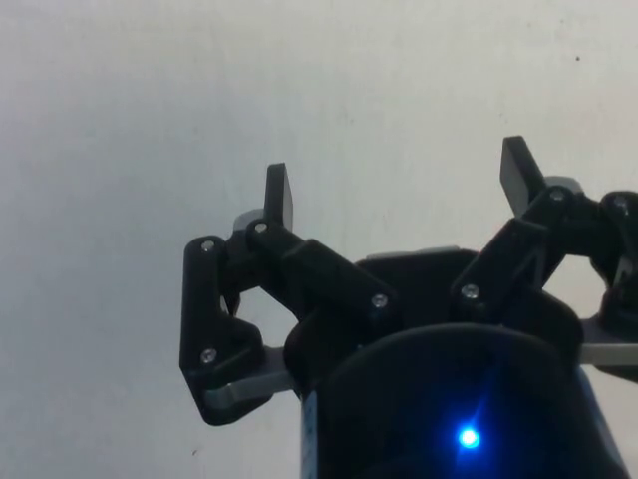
Depth estimate for the point at (471, 16), please. Answer in cm. Just the number. 41.0
what's the real distance the point at (127, 58) to the point at (94, 45)
Answer in cm. Just the number. 2.1
Range to the point at (127, 58)? Answer in cm. Just the number. 39.8
